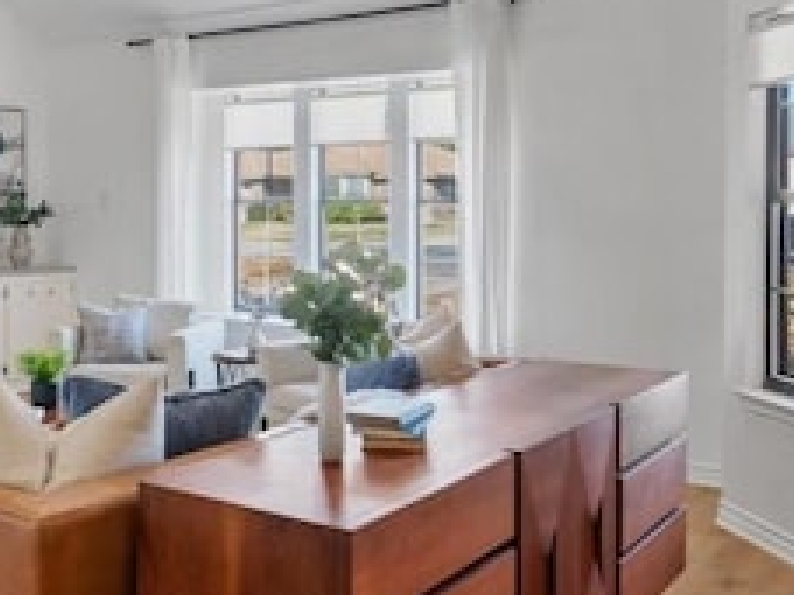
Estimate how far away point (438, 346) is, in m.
3.869
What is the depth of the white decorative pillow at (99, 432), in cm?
231.1
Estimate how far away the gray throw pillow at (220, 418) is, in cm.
263.1
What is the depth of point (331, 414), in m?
2.318
